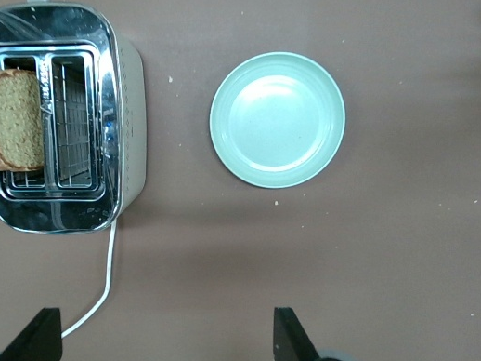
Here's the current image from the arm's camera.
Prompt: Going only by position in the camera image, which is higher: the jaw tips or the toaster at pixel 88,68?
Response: the toaster at pixel 88,68

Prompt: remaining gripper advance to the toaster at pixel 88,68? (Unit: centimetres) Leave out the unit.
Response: 22.2

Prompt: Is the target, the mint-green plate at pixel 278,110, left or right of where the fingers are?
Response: right

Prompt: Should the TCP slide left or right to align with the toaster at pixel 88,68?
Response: left

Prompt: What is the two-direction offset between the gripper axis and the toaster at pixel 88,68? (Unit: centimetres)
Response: 9.7 to the left and 15.8 up

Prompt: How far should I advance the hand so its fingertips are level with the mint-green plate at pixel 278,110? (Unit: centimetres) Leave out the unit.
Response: 39.3

